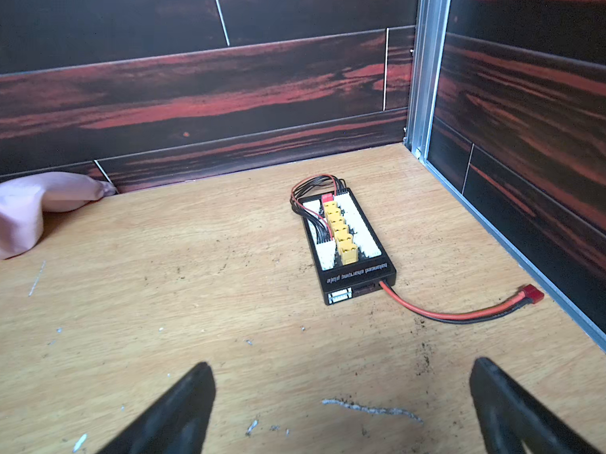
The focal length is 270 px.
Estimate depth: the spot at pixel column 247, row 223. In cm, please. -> Roughly 33.5 centimeters.
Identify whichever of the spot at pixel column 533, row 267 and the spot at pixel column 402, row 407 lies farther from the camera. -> The spot at pixel column 533, row 267.
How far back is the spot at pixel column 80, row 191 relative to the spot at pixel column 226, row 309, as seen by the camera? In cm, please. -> Roughly 14.6 centimeters.
